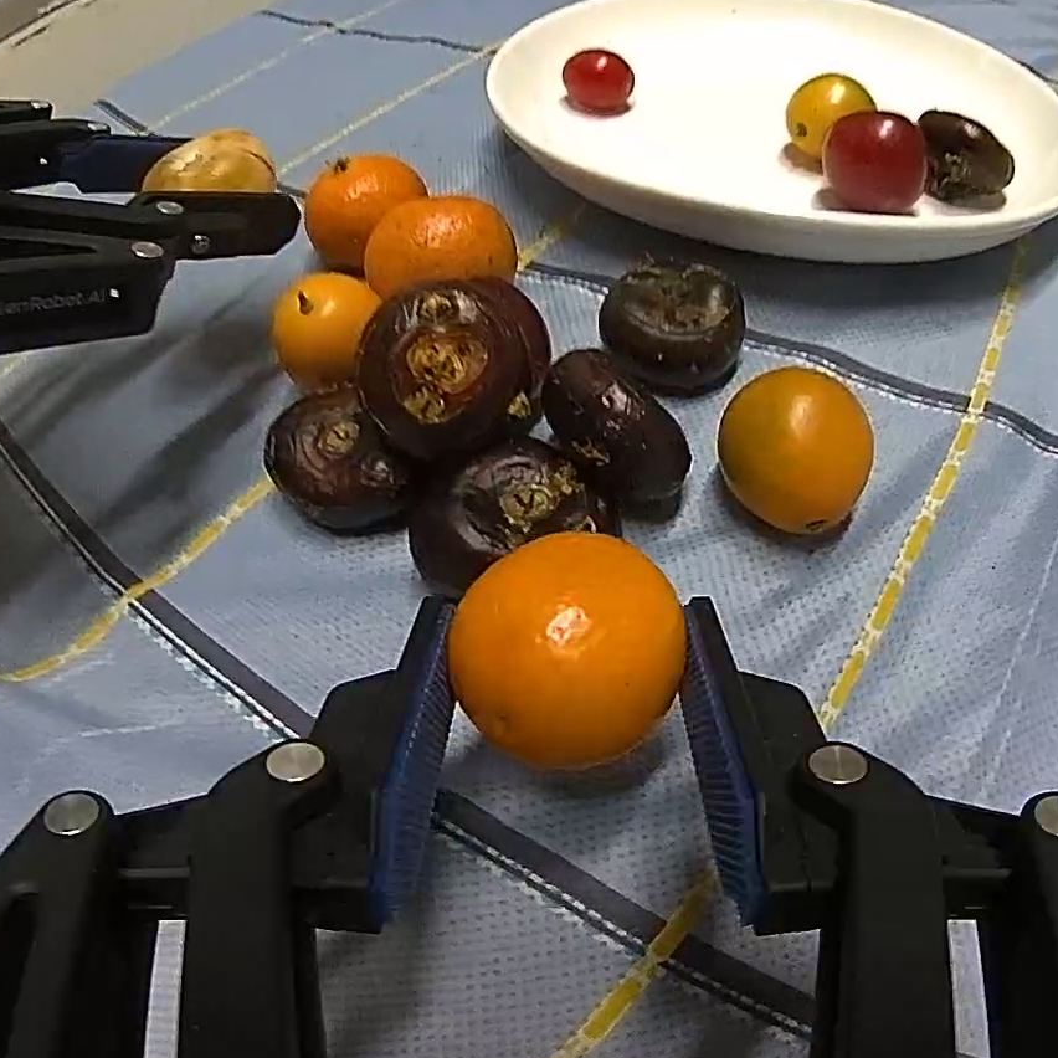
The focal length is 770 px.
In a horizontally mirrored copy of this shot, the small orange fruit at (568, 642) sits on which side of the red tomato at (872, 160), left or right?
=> Right.
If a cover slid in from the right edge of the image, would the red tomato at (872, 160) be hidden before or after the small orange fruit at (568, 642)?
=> Before.
